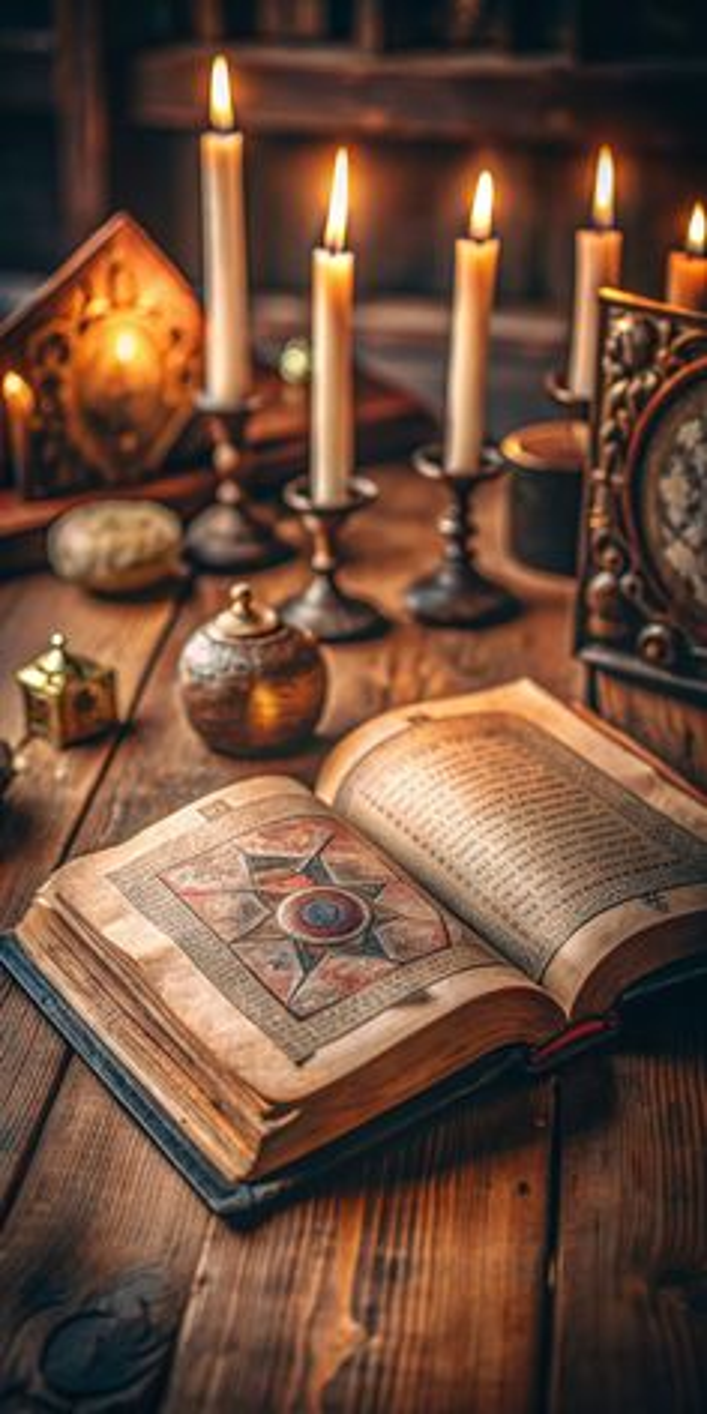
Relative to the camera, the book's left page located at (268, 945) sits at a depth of 91.8 cm.
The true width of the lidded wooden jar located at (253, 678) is 6.6 cm.
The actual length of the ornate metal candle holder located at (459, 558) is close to 8.2 cm.
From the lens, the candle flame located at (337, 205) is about 112.5 cm away.
